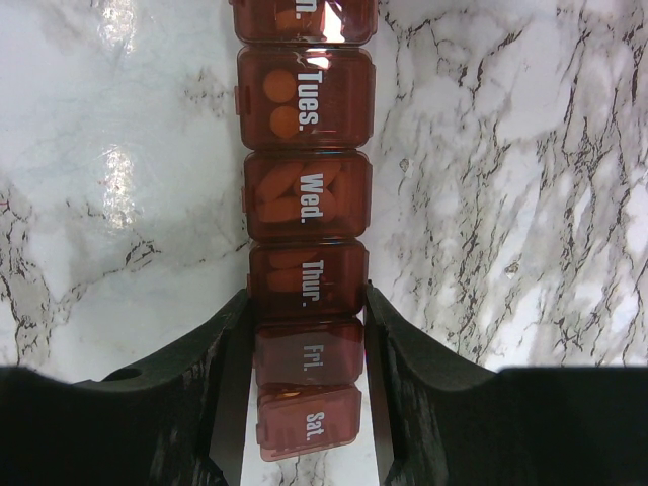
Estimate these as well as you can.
camera depth of the point at (182, 119) (cm): 13.1
distance camera to the strip @ (306, 192) (cm): 12.2
camera-to-point at (403, 409) distance (cm): 7.7
the point at (170, 307) to the strip @ (306, 192) straight line (cm): 7.3
deeper of the point at (23, 316) and the point at (321, 155): point at (23, 316)
the point at (613, 106) distance from lens (cm): 15.7
range to the point at (170, 307) (cm): 15.1
